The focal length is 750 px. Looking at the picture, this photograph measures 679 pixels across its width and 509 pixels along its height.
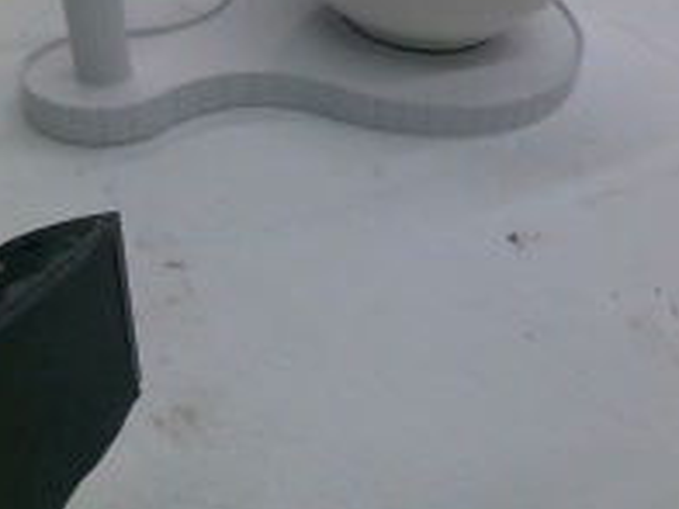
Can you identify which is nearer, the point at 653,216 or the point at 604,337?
the point at 604,337

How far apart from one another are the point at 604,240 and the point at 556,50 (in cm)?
11.5

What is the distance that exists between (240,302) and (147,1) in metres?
0.192

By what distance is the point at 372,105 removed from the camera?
0.297m

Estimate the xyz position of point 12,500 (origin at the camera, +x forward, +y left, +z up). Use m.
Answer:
(0.070, 0.028, -0.021)

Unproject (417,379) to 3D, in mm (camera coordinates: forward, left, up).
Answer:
(217, -23, -35)

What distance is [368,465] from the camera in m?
0.197

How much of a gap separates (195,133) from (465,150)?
0.105 meters

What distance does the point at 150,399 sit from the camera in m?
0.207

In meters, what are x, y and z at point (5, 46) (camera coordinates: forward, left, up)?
(0.321, 0.138, 0.087)

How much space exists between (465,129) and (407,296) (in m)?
0.094

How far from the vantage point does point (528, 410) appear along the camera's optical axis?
0.211 meters

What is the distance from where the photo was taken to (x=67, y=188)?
0.861 ft

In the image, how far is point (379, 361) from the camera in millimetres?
221

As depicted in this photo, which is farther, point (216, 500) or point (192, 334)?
point (192, 334)

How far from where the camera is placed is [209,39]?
0.315 m

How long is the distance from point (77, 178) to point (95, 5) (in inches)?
2.38

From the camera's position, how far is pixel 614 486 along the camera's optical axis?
0.196 m

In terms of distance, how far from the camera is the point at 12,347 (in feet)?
0.228

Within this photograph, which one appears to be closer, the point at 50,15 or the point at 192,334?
the point at 192,334

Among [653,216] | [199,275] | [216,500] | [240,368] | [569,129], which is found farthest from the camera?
[569,129]

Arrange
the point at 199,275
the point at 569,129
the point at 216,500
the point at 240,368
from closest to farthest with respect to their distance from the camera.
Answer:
1. the point at 216,500
2. the point at 240,368
3. the point at 199,275
4. the point at 569,129

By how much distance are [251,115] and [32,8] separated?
0.123 metres
